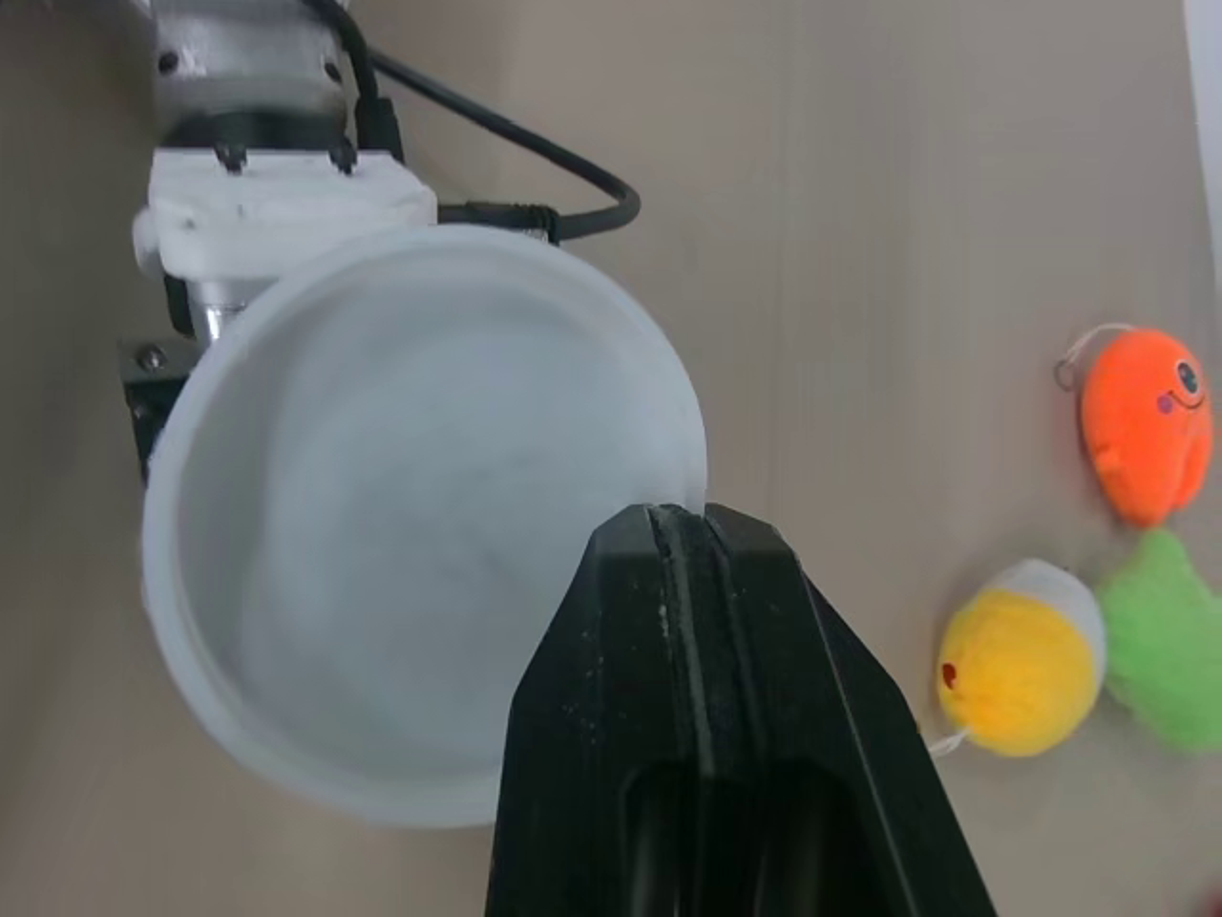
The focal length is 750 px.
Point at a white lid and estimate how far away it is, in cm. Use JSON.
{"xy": [403, 554], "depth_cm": 10.0}
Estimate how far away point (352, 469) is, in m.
0.097
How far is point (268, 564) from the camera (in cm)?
9.1
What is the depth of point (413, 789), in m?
0.089
